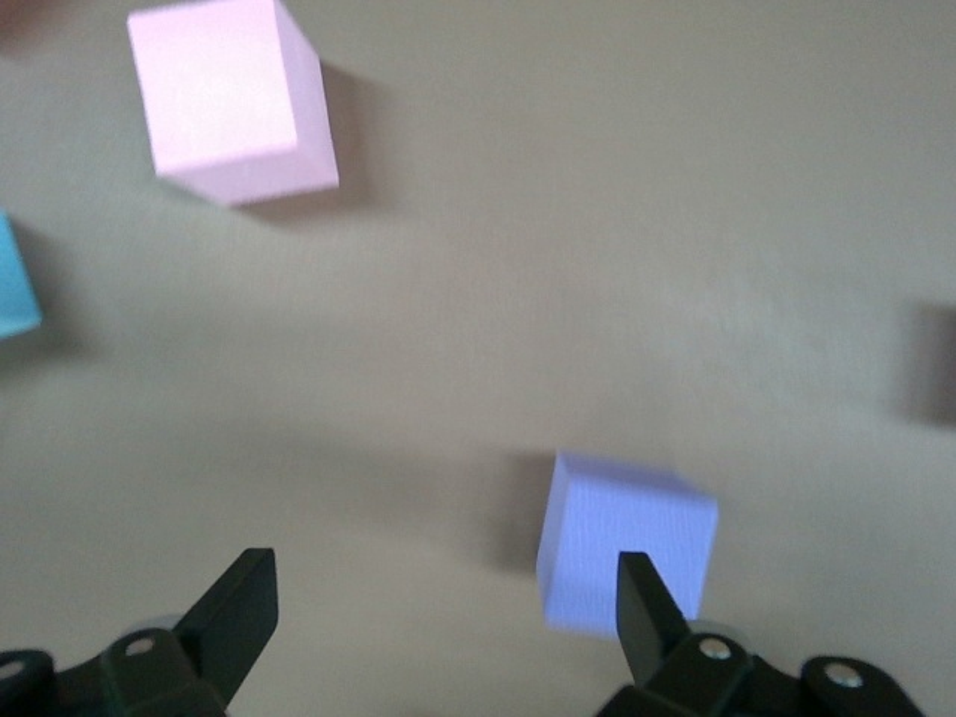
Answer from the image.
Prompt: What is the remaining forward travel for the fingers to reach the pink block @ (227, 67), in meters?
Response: About 0.08 meters.

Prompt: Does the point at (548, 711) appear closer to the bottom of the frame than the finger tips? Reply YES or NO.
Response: YES.

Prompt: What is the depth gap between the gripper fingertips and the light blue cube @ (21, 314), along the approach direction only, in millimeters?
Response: About 123 millimeters.

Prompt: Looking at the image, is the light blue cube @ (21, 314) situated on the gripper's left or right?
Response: Left.

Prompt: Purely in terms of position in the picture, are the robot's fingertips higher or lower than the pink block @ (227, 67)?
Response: Lower.

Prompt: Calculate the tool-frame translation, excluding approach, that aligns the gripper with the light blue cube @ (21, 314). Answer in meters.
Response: Left 0.22 meters / up 0.08 meters.

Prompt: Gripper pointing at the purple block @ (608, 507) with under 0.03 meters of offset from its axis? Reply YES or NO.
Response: NO.

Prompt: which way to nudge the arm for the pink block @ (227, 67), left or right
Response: Left.

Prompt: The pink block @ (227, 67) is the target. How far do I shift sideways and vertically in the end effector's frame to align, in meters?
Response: Left 0.09 meters / up 0.17 meters.

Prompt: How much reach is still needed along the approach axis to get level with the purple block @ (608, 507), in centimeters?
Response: About 7 centimeters.

